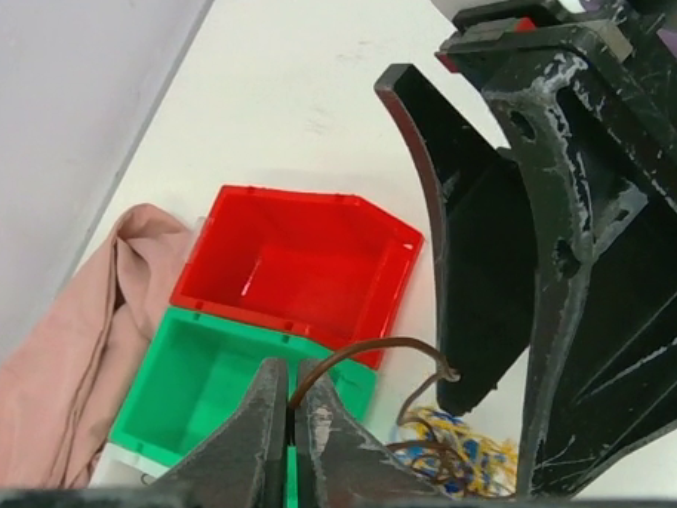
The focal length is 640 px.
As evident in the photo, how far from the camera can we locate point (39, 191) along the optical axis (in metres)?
0.702

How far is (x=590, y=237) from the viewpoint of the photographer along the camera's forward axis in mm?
145

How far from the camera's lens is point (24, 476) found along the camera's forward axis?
1.693ft

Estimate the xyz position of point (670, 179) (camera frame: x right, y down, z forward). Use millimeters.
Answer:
(70, -15, 139)

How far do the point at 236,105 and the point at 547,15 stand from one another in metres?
0.620

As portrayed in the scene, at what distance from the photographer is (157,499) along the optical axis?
0.032m

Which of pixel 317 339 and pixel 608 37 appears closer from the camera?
pixel 608 37

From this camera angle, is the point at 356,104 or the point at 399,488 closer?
the point at 399,488

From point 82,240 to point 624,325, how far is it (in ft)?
2.314

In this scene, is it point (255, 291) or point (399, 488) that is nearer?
point (399, 488)

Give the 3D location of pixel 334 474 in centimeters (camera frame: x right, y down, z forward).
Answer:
(-0.1, 2.8, 8.0)

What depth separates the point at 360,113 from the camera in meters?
0.657

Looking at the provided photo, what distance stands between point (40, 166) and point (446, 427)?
1.708 feet

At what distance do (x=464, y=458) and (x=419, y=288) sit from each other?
147 millimetres

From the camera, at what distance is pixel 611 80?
130 mm

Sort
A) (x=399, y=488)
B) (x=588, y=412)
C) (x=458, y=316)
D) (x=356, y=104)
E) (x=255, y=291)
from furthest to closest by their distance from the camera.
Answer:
(x=356, y=104) → (x=255, y=291) → (x=458, y=316) → (x=588, y=412) → (x=399, y=488)

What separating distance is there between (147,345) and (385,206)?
9.91 inches

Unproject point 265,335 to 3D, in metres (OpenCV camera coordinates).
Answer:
(-0.056, 0.062, 0.482)

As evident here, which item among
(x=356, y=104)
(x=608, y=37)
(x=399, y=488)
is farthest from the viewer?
(x=356, y=104)

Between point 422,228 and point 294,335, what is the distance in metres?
0.164

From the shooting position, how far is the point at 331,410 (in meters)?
0.106

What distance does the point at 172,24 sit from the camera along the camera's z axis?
2.751 ft

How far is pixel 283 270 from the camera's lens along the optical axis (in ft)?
1.973
